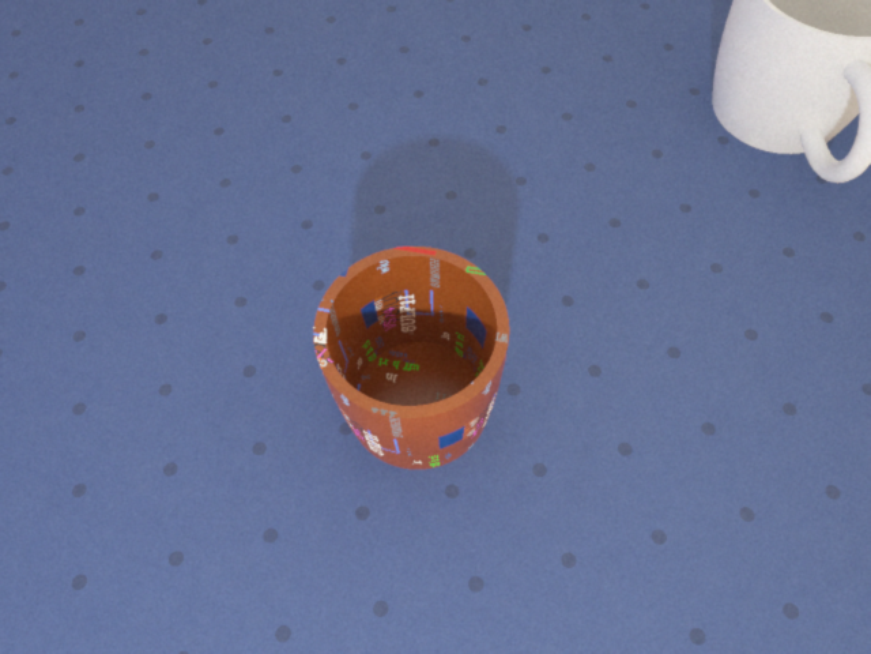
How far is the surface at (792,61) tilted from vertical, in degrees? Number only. 1
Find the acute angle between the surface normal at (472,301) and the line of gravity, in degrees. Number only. 88
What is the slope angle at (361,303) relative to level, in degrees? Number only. 88
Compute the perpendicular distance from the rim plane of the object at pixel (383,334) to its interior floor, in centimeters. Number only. 6.3
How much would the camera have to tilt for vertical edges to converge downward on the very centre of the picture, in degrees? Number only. 29
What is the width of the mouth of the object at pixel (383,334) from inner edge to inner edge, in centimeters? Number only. 6.2
